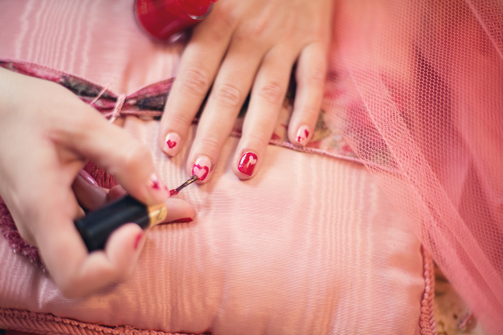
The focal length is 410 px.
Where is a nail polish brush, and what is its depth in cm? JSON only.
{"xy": [120, 217], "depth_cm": 21.0}
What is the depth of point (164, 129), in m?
0.295
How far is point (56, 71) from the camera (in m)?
0.304
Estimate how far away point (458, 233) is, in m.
0.275
